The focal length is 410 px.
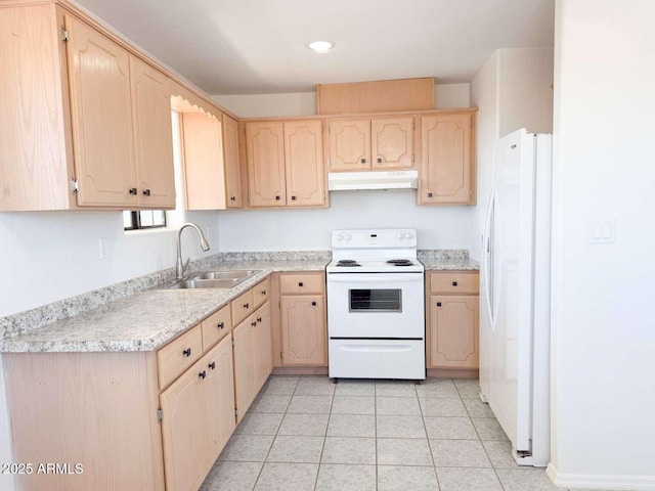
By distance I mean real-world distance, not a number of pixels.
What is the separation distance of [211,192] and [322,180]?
3.07 feet

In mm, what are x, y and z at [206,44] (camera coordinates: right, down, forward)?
(-764, -1267, 2566)

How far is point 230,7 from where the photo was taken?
2117 millimetres

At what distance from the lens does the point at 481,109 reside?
318 cm

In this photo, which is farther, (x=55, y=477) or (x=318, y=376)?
(x=318, y=376)

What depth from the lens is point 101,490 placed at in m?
1.52

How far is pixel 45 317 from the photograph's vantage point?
5.59ft

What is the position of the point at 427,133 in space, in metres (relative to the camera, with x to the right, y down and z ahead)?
(0.81, -0.91, 3.32)

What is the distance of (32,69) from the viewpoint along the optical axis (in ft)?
4.75

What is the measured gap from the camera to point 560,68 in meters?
1.91

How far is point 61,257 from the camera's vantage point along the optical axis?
1.84 m

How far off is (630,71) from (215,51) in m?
2.33

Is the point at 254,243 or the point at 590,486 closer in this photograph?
the point at 590,486

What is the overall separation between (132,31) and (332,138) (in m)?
1.62

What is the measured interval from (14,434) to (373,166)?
9.18 ft

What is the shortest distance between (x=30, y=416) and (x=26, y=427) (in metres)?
0.05

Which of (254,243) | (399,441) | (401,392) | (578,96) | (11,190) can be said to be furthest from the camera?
(254,243)

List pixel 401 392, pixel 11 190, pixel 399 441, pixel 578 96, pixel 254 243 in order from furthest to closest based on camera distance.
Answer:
pixel 254 243
pixel 401 392
pixel 399 441
pixel 578 96
pixel 11 190

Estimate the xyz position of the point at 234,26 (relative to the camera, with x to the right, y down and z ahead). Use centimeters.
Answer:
(-53, -126, 233)

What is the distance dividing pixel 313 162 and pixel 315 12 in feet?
4.52

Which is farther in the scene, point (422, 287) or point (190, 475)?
point (422, 287)

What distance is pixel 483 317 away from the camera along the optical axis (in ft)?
8.93

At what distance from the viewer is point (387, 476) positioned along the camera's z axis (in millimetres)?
2076
